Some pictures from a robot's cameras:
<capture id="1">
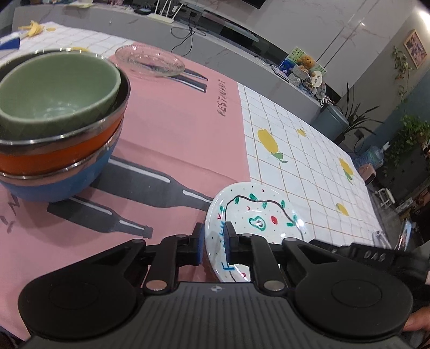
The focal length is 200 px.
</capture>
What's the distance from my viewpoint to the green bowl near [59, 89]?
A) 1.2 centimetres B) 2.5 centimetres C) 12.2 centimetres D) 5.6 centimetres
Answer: C) 12.2 centimetres
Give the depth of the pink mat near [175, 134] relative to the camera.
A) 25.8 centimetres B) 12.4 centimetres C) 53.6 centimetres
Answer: A) 25.8 centimetres
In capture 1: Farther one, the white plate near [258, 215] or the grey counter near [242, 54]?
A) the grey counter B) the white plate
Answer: A) the grey counter
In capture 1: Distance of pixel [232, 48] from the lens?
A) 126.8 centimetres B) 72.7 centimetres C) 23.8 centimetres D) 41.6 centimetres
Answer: A) 126.8 centimetres
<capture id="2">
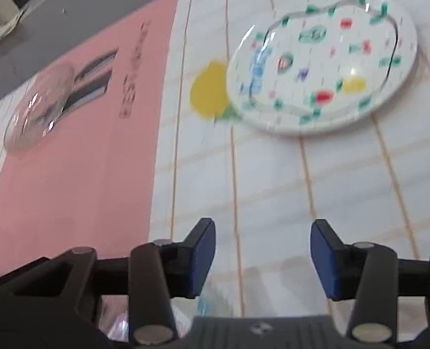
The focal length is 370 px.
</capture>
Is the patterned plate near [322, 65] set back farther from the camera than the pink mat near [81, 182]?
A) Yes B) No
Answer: B) No
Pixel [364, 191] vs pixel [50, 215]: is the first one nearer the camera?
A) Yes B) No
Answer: A) Yes
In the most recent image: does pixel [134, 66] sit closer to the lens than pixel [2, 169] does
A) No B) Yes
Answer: B) Yes
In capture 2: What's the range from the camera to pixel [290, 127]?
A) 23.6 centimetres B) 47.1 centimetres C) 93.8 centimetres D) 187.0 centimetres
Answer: A) 23.6 centimetres
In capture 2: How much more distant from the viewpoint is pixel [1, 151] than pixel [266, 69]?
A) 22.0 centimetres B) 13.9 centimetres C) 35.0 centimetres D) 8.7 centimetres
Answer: A) 22.0 centimetres
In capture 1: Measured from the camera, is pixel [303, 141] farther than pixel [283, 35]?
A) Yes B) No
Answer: B) No
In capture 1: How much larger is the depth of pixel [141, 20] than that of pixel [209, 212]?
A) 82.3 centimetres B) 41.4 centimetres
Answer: A) 82.3 centimetres
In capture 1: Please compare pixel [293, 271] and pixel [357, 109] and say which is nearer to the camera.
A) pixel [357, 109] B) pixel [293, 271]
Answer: B) pixel [293, 271]
